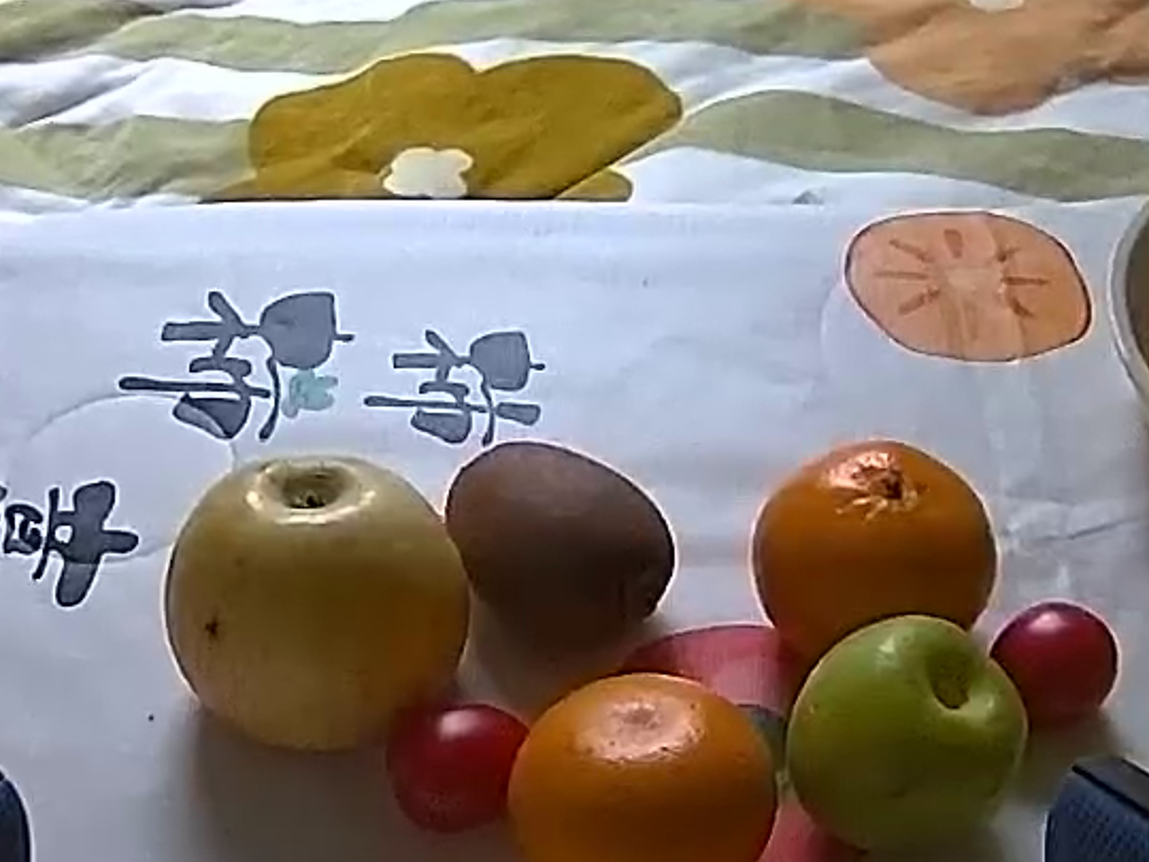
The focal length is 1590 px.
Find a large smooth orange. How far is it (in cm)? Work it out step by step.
Pixel: (641, 801)
Edge pixels: (517, 757), (767, 840)
Span in pixels = √((767 − 517)² + (840 − 757)²) = 263 px
Actual span ≈ 5.7 cm
Distance = focal length × actual span / span in pixels = 1590 × 5.7 / 263 = 34.5 cm
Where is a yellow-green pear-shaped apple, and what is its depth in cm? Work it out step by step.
Pixel: (309, 590)
Edge pixels: (164, 603), (469, 603)
Span in pixels = 469 − 164 = 305 px
Actual span ≈ 7.1 cm
Distance = focal length × actual span / span in pixels = 1590 × 7.1 / 305 = 37.0 cm
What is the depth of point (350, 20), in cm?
103.6
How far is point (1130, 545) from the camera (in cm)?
42.3
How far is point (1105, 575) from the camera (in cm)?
41.5
